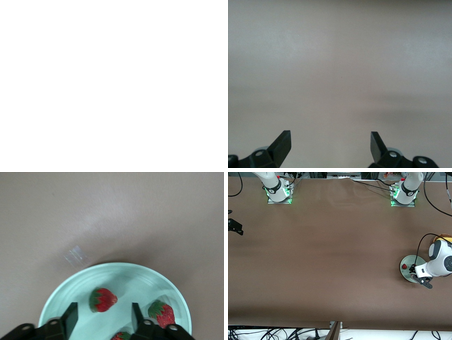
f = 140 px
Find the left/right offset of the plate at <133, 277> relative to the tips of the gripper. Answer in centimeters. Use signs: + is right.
3.8
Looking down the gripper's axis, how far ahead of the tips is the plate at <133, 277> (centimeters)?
2.1
